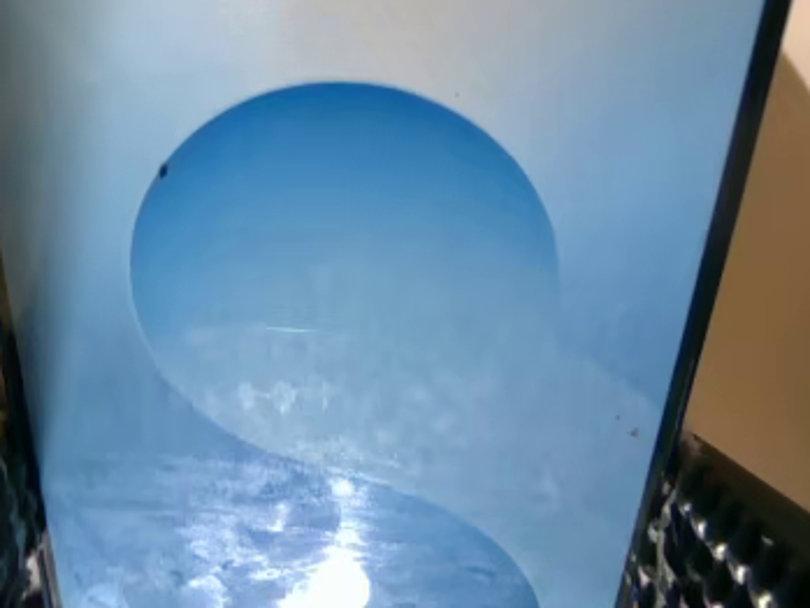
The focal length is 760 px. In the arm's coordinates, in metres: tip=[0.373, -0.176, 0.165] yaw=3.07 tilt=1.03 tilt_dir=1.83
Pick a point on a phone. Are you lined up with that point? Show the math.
Phone: at (365, 24)
Where the gripper would land if lowered straight down: (339, 469)
Offset right in the picture ≈ 0.022 m
Offset up in the picture ≈ 0.037 m
Picture right, in the arm's axes = (cos(yaw), sin(yaw)) = (cos(3.07), sin(3.07)) = (-0.997, 0.072)
Picture up, in the arm's axes = (-sin(yaw), cos(yaw)) = (-0.072, -0.997)
Move = offset right × picture right + offset up × picture up = 0.022 × (-0.997, 0.072) + 0.037 × (-0.072, -0.997) = (-0.025, -0.035) m
New position = tip + move = (0.373, -0.176) + (-0.025, -0.035) = (0.348, -0.211) m
Distance to move = √((-0.025)² + (-0.035)²) = 0.043 m
Lined up (within 0.02 m)? 0.043 ≥ 0.02, so no
